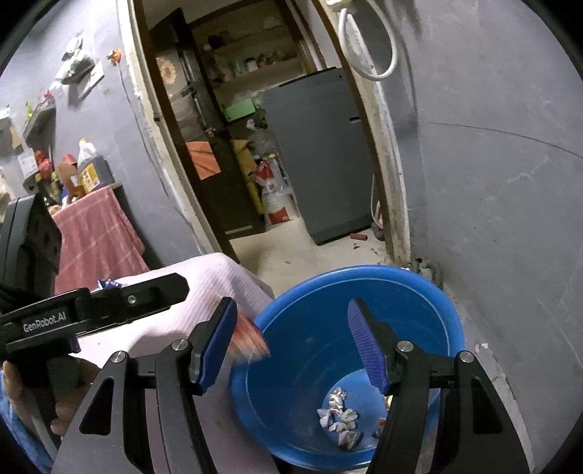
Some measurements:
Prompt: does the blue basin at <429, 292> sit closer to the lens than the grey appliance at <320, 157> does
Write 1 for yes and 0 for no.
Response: 1

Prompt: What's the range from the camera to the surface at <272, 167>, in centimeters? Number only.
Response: 158

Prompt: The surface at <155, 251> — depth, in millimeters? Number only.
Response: 801

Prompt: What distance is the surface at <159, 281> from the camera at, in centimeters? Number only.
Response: 12

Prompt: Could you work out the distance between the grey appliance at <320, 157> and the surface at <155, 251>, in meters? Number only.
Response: 0.85

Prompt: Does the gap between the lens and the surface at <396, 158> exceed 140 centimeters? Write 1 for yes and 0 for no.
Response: 0

